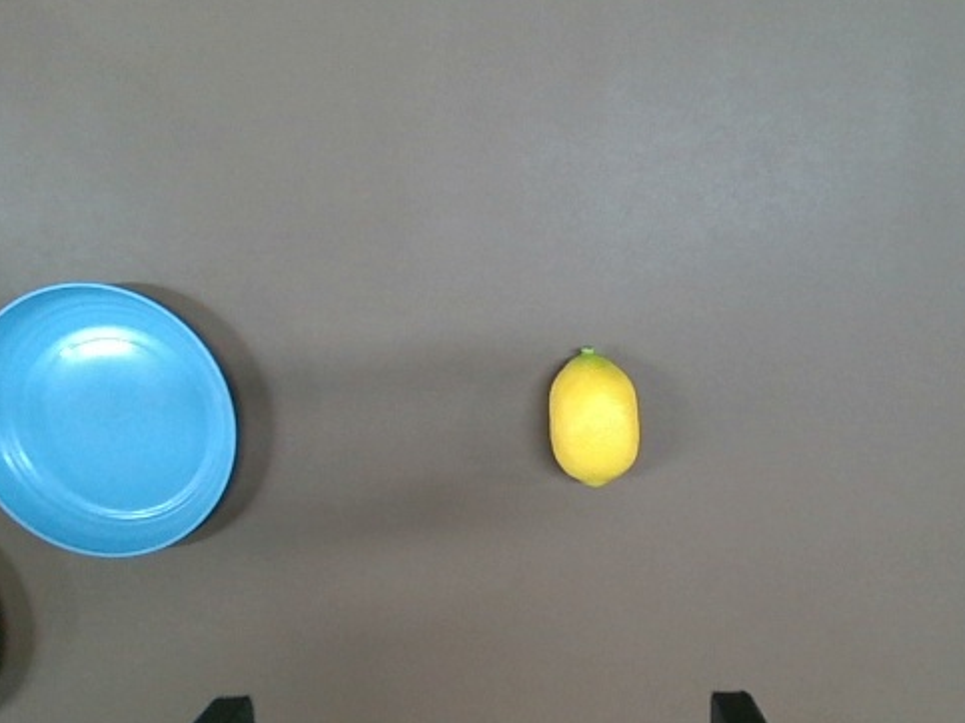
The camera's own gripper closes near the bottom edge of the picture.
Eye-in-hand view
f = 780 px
Q: Estimate depth: the lemon. Use mm. A rough figure will do. Leave out the unit.
A: 503
Q: You're looking through the wrist camera. How would you move to aim straight at the lemon? Use mm. A rough figure will do. Leave out the unit. Use signs: + is right and up.
A: 50, 38
